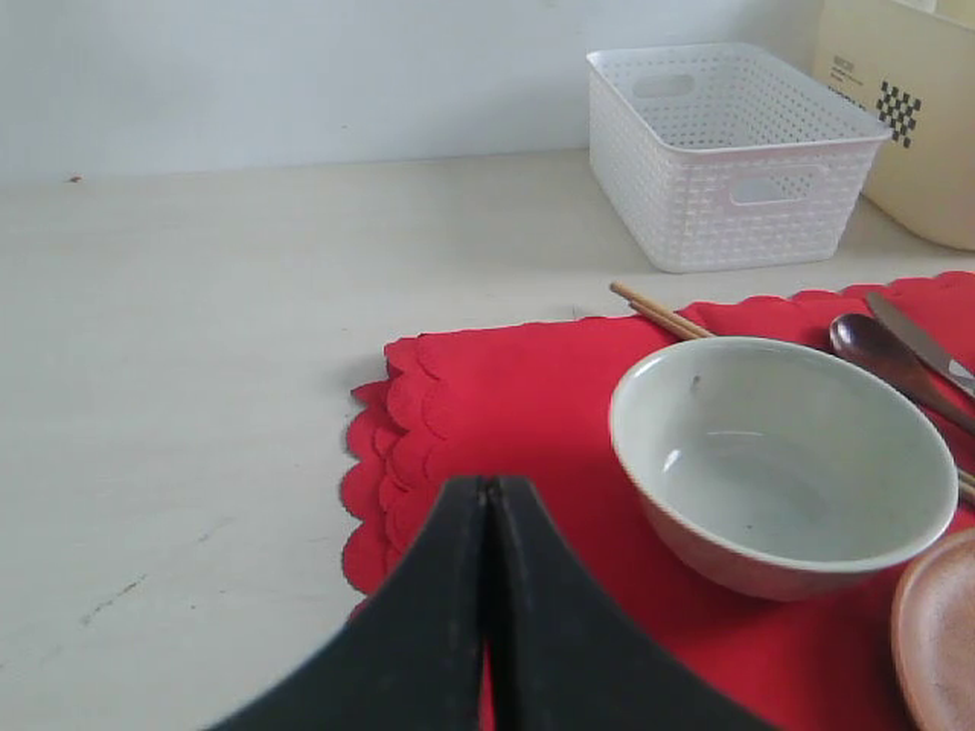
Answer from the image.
**Going by the picture, should the basket @ (x=728, y=160) be shifted left or right to make it more off-centre?**
Right.

**Is there more horizontal room between the basket @ (x=728, y=160) and the left edge of the photo than between it and the right edge?**
Yes.

